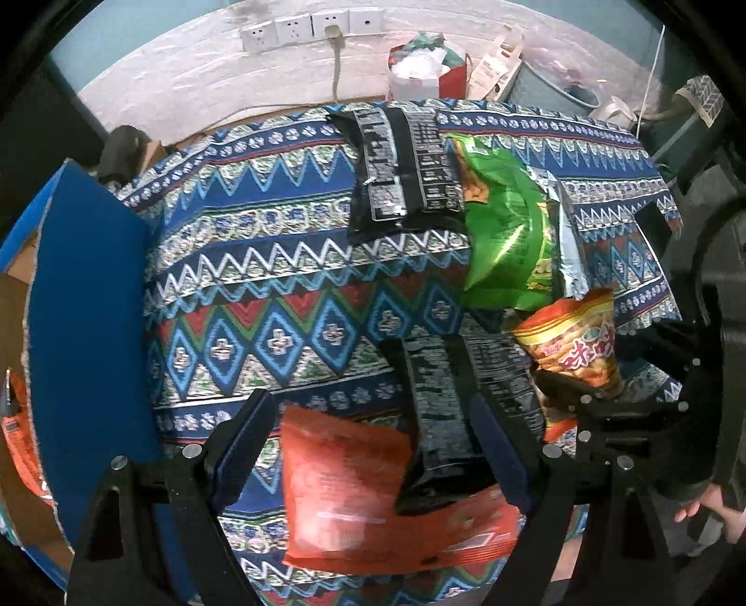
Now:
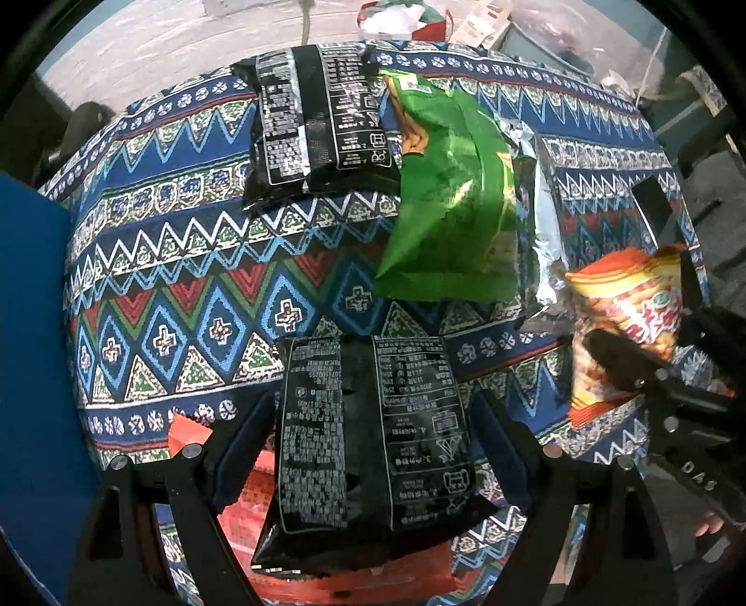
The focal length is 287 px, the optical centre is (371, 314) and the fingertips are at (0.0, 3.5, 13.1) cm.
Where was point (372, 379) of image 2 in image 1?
[468, 361]
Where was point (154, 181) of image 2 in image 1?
[257, 206]
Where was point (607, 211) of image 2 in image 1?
[615, 237]
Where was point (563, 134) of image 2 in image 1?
[577, 176]
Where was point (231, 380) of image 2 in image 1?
[342, 374]
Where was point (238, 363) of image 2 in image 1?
[348, 360]
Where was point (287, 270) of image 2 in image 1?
[387, 287]
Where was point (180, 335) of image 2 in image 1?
[296, 338]
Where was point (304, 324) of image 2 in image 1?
[402, 329]
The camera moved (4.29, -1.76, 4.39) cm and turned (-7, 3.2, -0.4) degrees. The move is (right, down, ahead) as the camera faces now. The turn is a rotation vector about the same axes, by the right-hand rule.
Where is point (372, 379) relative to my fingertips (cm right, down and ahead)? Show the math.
In image 1: (468, 361)
Lens distortion: too large to triangulate
Depth by eye ≈ 10.6 cm
Right of the camera = (x - centre x) * depth / focal length = (372 - 371) * 10.6 / 287 = 0.0 cm
Down from the camera = (y - centre y) * depth / focal length = (379 - 314) * 10.6 / 287 = 2.4 cm
From the fingertips = (right, down, depth) - fingertips = (0.0, 2.4, 10.6) - (0.0, 3.5, 13.1) = (0.0, -1.1, -2.5) cm
Between the fingers? maybe
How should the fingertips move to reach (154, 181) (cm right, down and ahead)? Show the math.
In image 1: (257, 206)
Lens distortion: too large to triangulate
Depth by eye ≈ 12.5 cm
Right of the camera ≈ -13.5 cm
Down from the camera ≈ -8.3 cm
From the fingertips = (right, down, depth) - fingertips = (-13.5, -8.3, 12.5) - (0.0, 3.5, 13.1) = (-13.5, -11.8, -0.6) cm
Between the fingers? no
